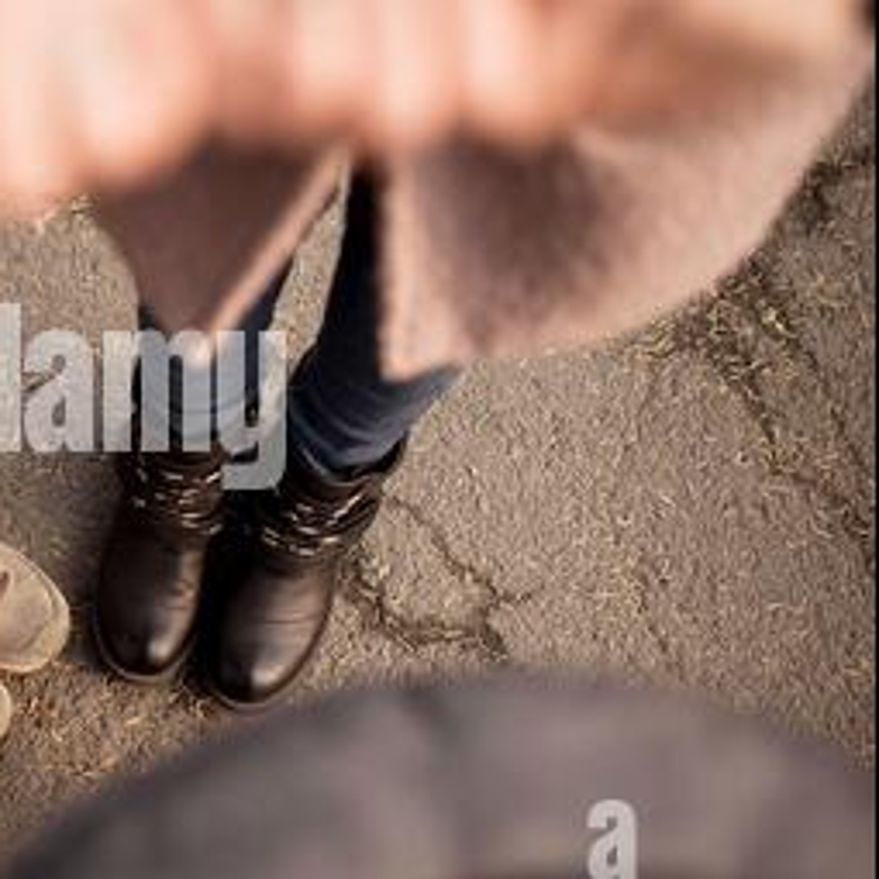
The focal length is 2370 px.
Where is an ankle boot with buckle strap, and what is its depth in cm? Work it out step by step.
Pixel: (284, 577)
Edges: (222, 701), (398, 446)
Apparent size = sqrt((398 - 222)**2 + (701 - 446)**2) = 310 px
Real size ~ 28.1 cm
Depth = focal length * real size / apparent size = 2370 * 28.1 / 310 = 214.8 cm
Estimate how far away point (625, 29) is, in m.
1.340
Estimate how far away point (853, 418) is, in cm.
229.0
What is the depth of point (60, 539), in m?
2.282
